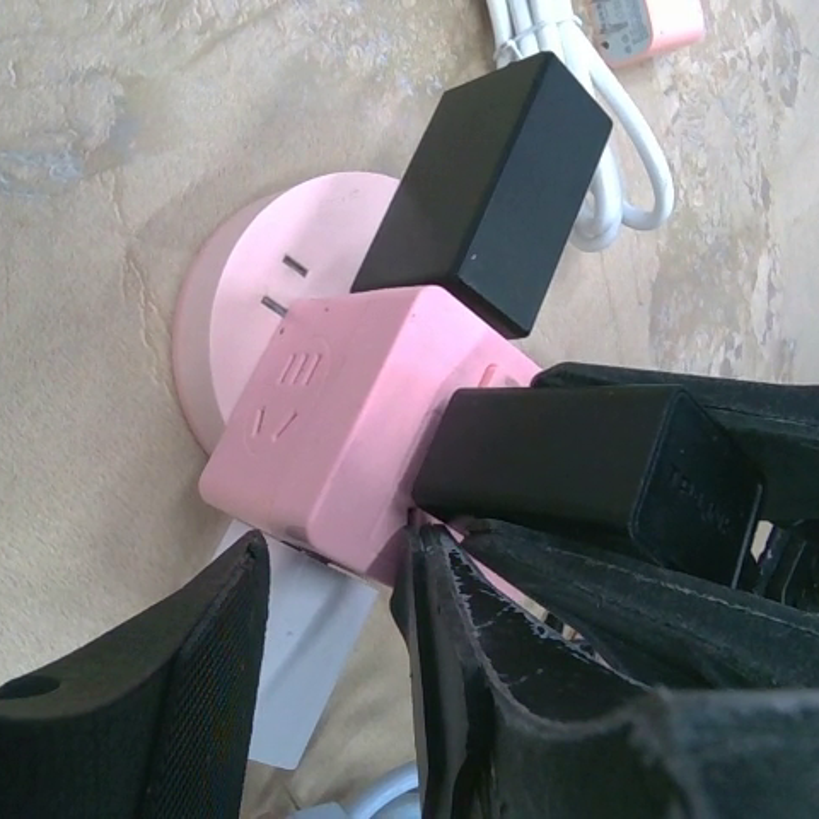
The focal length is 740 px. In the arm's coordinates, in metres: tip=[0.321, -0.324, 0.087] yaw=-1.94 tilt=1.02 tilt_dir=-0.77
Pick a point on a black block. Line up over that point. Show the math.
Black block: pixel (482, 214)
Spot straight below the gripper: (345, 536)
Offset right in the image ~ 0.036 m
Offset up in the image ~ 0.073 m
Image right, in the arm's axes = (cos(yaw), sin(yaw)) = (cos(-1.94), sin(-1.94)) = (-0.361, -0.933)
Image up, in the arm's axes = (-sin(yaw), cos(yaw)) = (0.933, -0.361)
Move = offset right * image right + offset up * image up = 0.036 * (-0.361, -0.933) + 0.073 * (0.933, -0.361) = (0.055, -0.060) m
Goal = tip + move = (0.321, -0.324) + (0.055, -0.060) = (0.376, -0.384) m
Length of the move = sqrt(0.055**2 + (-0.060)**2) = 0.081 m
Lined up before the move (within 0.02 m)? 0.081 >= 0.02, so no
